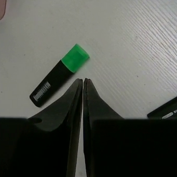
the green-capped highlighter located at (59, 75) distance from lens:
28.1 cm
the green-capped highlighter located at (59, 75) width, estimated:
2.5 cm
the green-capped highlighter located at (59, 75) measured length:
10.6 cm
